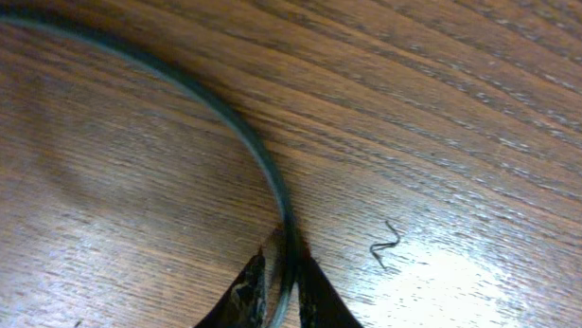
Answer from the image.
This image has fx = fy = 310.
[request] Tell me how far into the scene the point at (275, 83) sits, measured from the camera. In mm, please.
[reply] 80mm.
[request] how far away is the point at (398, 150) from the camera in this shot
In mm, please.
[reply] 86mm.
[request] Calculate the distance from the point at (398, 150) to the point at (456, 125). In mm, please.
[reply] 16mm.
